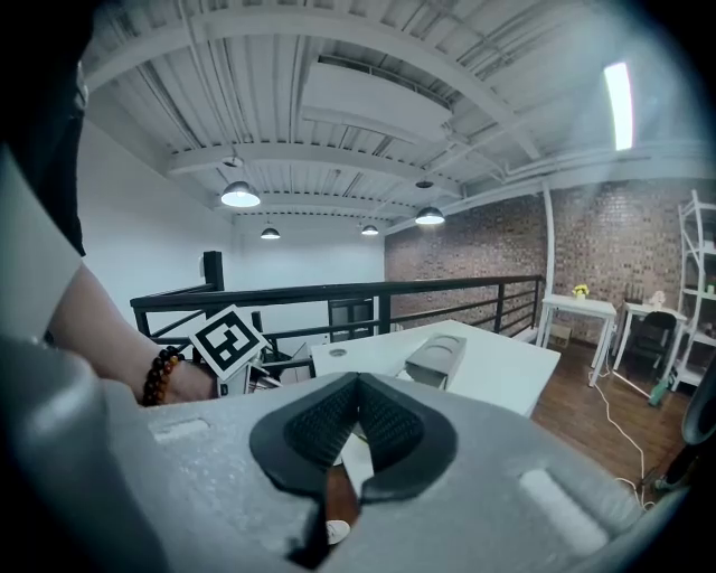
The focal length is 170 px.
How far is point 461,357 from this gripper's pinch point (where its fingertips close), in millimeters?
492

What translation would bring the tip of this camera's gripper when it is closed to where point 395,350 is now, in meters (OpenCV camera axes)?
(0.131, 0.173, 0.487)

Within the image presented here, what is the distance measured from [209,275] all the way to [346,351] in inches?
64.39

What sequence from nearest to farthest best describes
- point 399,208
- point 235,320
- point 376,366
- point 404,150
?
point 235,320, point 376,366, point 404,150, point 399,208

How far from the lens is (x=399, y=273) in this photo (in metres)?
5.66

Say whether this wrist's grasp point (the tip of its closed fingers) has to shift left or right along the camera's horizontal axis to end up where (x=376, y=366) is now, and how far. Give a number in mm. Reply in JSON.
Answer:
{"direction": "right", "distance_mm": 53}

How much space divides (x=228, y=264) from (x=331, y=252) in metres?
3.15

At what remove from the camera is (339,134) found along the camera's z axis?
1.82m

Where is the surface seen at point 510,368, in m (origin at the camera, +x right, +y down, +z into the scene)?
(0.454, 0.242, 0.389)

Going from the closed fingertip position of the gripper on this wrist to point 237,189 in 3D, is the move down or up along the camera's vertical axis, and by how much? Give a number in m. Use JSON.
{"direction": "up", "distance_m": 1.134}

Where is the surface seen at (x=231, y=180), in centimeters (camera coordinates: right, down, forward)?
(-254.3, -211.7, 250.0)

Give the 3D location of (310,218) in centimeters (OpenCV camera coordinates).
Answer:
(-162.7, -224.7, 507.9)

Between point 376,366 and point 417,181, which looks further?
point 417,181

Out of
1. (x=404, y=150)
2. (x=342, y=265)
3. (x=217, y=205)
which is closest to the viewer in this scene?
(x=404, y=150)

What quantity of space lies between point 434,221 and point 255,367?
315.0 centimetres

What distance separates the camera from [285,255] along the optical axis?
496.9 cm

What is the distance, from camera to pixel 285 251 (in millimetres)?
4949

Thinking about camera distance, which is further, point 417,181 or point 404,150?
point 417,181

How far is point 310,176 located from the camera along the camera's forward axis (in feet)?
9.43

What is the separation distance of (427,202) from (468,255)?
2012 mm

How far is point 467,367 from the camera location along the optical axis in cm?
44.1

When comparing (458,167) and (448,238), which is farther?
(448,238)

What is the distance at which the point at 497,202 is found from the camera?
8.097 feet

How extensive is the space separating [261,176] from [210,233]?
1.77 meters

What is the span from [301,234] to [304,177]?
7.701ft

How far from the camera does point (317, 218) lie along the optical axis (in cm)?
515.6

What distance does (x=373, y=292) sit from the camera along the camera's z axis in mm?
897
